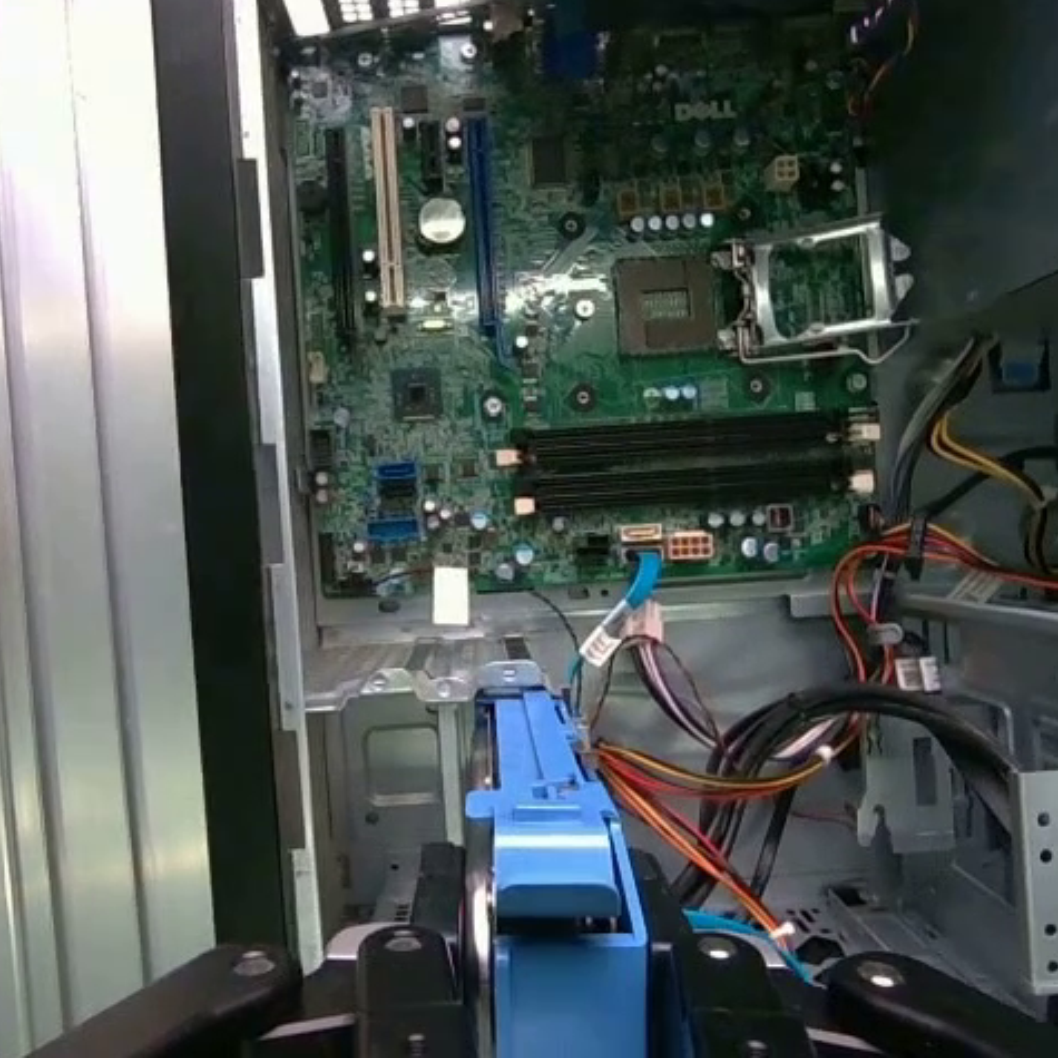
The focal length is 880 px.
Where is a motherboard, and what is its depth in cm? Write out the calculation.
Pixel: (537, 406)
Edge pixels: (574, 55), (596, 580)
Size in pixels = sqrt((596 - 574)**2 + (580 - 55)**2) = 525 px
Actual size ~ 23.0 cm
Depth = focal length * actual size / size in pixels = 880 * 23.0 / 525 = 38.6 cm
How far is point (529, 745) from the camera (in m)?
0.178
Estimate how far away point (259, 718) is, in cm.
23.0
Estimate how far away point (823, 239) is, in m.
0.371
